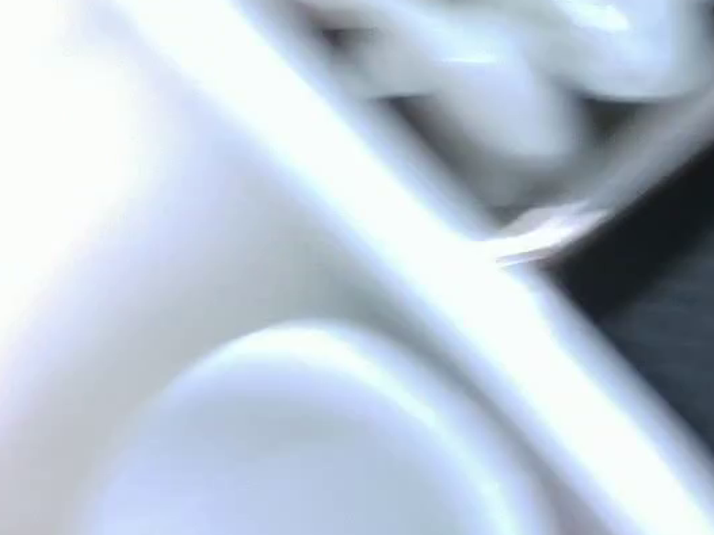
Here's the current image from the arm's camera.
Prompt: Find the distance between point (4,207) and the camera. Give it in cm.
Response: roughly 46.5 centimetres

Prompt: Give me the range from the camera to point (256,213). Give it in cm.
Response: roughly 43.6 centimetres

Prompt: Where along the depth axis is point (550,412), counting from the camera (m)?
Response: roughly 0.371 metres

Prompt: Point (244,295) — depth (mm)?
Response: roughly 430 millimetres

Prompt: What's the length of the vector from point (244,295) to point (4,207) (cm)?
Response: roughly 9.9 centimetres

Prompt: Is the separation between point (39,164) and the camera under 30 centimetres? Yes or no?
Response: no

